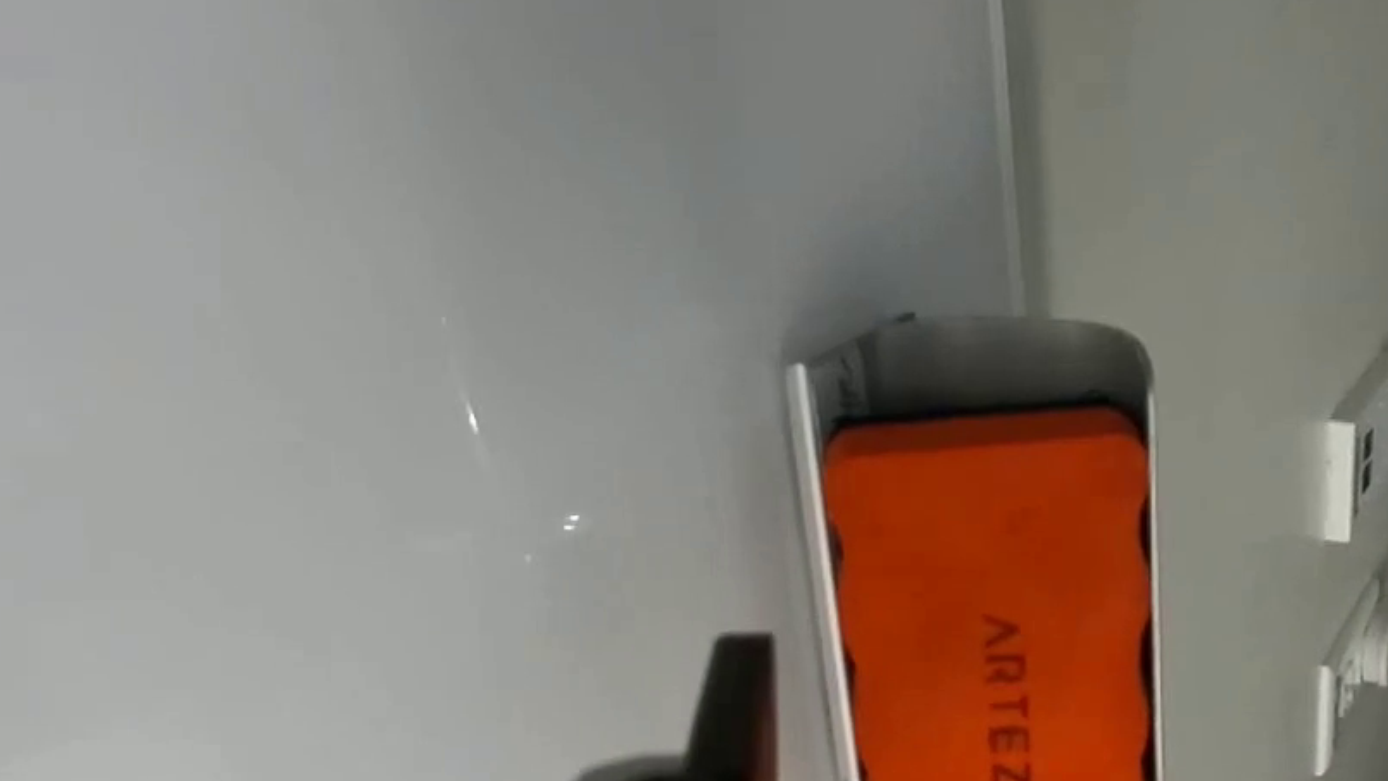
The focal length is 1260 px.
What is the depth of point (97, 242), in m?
0.138
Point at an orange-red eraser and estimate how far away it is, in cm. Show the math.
Position in the image: (983, 676)
Endpoints: (853, 692), (1144, 675)
Span in pixels = sqrt((1144 - 853)^2 + (692 - 675)^2) = 291 px
Physical span: about 5.3 cm
Distance from the camera = focal length * physical span / span in pixels = 1260 * 5.3 / 291 = 22.9 cm
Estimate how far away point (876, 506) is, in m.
0.222
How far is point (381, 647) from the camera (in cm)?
17.5
